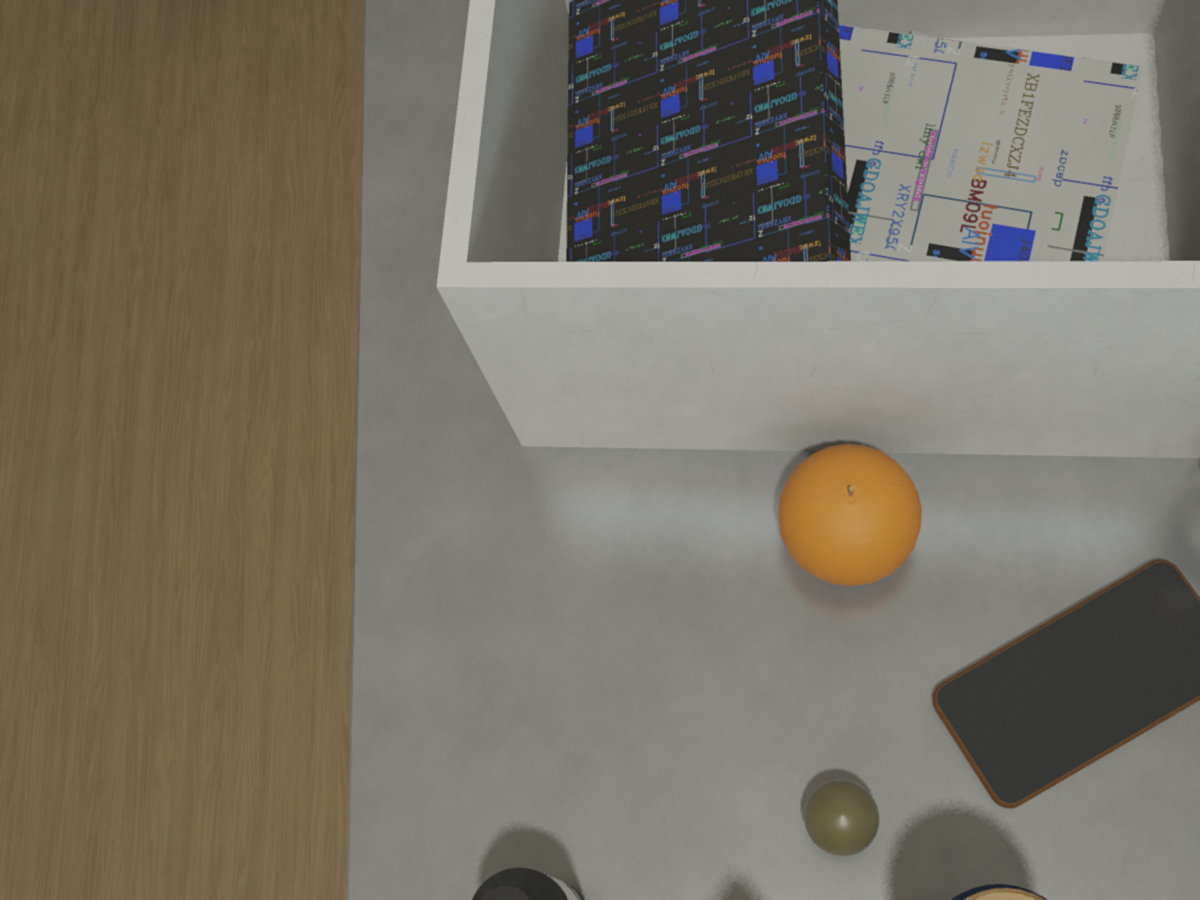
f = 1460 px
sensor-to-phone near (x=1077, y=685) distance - 795 mm
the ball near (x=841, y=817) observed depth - 758 mm
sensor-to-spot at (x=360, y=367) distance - 930 mm
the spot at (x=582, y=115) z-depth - 833 mm
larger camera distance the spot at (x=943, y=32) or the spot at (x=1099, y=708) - the spot at (x=943, y=32)
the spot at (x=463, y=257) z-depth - 695 mm
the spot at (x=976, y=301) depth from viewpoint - 667 mm
